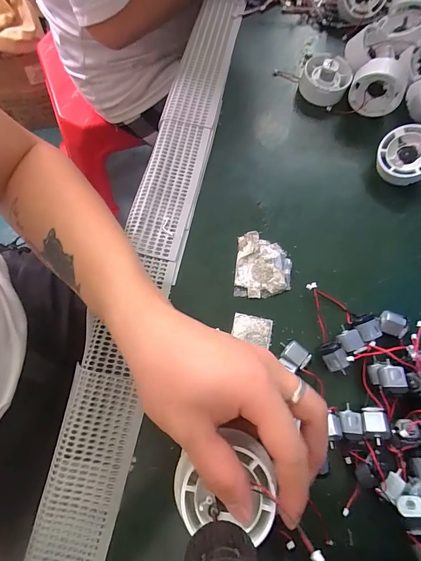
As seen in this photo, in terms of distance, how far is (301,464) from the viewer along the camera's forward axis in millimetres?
181

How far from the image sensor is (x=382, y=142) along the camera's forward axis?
0.338 m

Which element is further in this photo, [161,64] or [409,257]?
[161,64]

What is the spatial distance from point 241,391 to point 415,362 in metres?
0.186

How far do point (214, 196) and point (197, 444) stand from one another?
0.253 meters

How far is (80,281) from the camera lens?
248mm

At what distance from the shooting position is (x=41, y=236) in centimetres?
27.2

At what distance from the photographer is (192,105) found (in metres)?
0.368

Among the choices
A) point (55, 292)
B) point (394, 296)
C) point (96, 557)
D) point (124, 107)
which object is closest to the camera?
point (96, 557)

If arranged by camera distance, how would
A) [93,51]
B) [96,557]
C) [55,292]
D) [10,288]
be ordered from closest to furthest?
[96,557], [10,288], [55,292], [93,51]

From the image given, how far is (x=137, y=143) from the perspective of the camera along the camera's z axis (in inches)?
27.97

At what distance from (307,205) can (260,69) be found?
19.9 centimetres

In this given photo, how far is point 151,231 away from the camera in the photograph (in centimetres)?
33.2

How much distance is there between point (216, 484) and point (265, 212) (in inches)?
9.83

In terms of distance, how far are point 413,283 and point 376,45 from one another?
271 millimetres

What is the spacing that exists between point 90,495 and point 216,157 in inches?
13.63

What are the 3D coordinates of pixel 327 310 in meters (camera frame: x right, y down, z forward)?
(0.110, 0.027, 0.315)

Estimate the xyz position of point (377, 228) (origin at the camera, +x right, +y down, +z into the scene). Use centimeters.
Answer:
(17.3, -5.4, 34.1)

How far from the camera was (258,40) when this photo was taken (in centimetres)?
41.4

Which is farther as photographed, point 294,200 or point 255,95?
point 255,95

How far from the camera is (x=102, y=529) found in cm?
26.0

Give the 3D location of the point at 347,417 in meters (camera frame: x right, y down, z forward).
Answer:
(0.113, 0.112, 0.278)

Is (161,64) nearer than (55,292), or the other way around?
(55,292)
